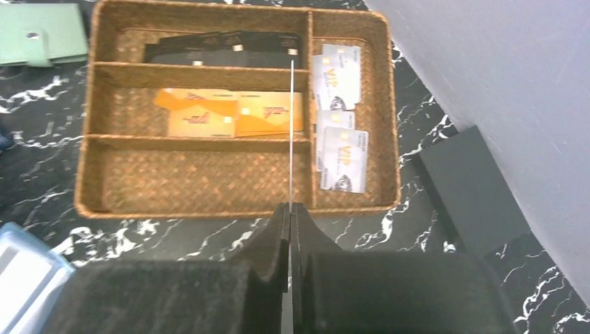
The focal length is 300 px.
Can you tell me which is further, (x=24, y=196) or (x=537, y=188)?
(x=537, y=188)

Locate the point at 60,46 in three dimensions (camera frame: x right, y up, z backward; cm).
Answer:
(-29.3, 15.4, -37.2)

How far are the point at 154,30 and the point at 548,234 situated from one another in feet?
2.00

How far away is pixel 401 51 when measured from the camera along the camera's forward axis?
45.1cm

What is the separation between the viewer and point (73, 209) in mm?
363

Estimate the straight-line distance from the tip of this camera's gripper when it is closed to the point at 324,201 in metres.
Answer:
0.25

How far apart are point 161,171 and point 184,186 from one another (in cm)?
3.5

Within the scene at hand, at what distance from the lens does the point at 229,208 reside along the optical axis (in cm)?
38.3

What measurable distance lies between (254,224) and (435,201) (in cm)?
24.6

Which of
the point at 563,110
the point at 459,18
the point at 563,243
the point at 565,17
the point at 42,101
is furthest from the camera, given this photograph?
the point at 563,243

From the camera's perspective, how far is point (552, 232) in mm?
409

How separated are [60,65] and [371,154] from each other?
0.42m

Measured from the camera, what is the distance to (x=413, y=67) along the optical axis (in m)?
0.45

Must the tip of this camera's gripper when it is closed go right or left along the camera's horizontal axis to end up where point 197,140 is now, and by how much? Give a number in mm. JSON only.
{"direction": "left", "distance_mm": 102}

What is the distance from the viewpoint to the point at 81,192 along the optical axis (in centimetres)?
31.0

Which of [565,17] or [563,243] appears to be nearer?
[565,17]

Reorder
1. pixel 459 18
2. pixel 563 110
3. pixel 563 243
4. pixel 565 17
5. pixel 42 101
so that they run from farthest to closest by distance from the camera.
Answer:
1. pixel 563 243
2. pixel 42 101
3. pixel 459 18
4. pixel 563 110
5. pixel 565 17

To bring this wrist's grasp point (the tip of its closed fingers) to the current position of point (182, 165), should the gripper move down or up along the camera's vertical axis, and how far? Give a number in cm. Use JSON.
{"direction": "up", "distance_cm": 2.3}

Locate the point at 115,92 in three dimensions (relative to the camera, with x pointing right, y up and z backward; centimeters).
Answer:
(-23.2, 10.0, -38.5)

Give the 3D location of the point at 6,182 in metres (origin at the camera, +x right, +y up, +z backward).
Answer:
(-0.347, -0.015, -0.358)

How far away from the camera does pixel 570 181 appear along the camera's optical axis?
34.6cm

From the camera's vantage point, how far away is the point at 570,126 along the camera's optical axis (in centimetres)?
31.1

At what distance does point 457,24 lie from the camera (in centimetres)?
35.4

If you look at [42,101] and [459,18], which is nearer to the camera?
[459,18]

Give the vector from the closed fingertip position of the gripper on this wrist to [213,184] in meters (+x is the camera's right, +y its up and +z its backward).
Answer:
(-0.097, 0.000, -0.236)

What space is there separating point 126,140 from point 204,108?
0.335 feet

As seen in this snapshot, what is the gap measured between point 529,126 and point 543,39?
105 mm
